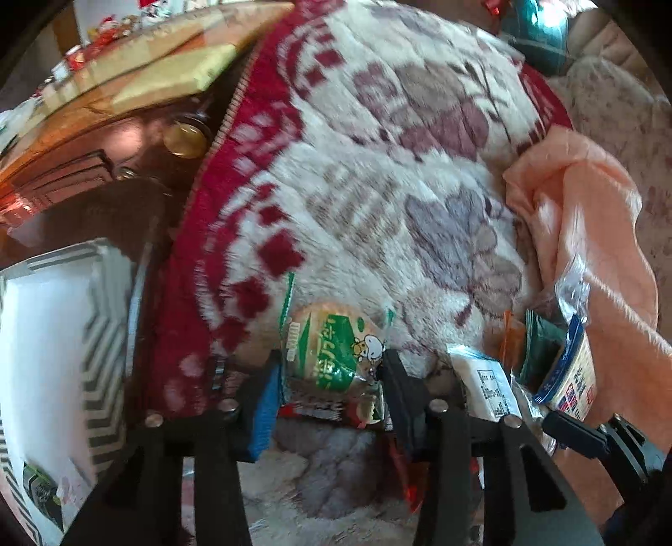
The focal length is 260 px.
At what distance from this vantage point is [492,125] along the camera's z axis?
21.9 centimetres

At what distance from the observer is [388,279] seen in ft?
0.541

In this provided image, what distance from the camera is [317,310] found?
4.76 inches

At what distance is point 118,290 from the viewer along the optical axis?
11.6cm

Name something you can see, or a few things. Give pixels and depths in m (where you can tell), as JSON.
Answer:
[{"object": "striped box", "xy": [101, 336]}, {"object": "green-labelled bun packet", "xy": [332, 349], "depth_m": 0.111}, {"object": "dark bar wrapper", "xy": [319, 410], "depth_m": 0.125}]

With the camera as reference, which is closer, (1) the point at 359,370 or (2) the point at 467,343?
(1) the point at 359,370

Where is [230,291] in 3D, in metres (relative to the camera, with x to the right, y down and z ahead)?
(-0.063, 0.001, 0.152)

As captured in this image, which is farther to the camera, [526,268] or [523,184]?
[523,184]

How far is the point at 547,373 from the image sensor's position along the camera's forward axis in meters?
0.127

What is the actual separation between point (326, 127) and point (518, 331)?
0.825ft

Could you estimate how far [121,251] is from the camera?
120 mm

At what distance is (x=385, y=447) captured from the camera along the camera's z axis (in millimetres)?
127

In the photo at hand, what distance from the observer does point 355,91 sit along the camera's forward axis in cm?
21.2

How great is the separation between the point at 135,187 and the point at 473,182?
1.085ft

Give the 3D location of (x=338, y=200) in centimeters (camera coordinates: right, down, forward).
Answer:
(0.4, -6.5, 18.0)

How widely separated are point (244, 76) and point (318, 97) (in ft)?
0.326

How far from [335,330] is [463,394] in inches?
3.54

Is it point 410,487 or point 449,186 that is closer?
point 410,487
